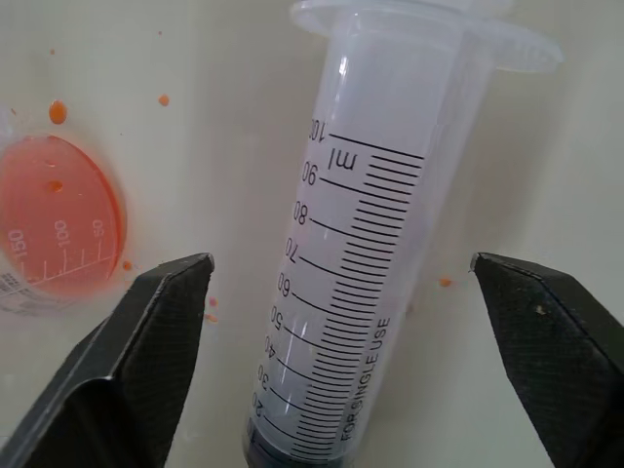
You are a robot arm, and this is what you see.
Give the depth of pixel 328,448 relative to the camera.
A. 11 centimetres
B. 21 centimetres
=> A
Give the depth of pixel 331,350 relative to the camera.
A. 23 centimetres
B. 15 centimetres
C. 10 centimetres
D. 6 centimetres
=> C
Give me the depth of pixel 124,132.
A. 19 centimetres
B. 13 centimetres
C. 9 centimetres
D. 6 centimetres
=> B
